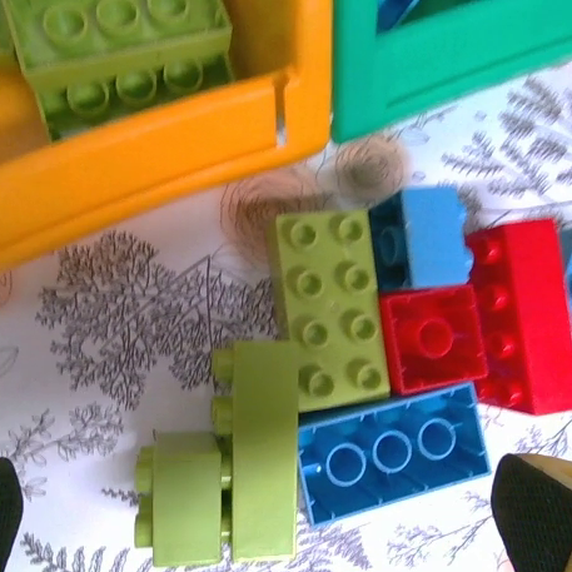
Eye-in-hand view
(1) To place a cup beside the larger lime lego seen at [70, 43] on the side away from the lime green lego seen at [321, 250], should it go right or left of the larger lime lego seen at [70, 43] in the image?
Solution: left
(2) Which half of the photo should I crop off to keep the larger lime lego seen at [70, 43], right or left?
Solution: right
